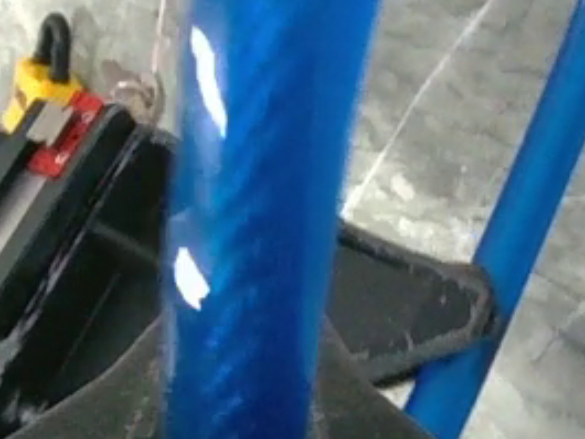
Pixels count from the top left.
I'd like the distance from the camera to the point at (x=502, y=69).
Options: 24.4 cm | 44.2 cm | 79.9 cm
24.4 cm

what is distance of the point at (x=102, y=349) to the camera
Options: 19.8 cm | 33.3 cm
19.8 cm

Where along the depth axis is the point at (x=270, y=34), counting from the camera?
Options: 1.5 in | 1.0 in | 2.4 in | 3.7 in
2.4 in

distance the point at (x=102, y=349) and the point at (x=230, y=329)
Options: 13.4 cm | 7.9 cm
13.4 cm

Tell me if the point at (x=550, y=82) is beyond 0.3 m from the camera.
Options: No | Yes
No

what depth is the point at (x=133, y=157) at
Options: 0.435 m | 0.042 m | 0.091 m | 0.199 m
0.199 m

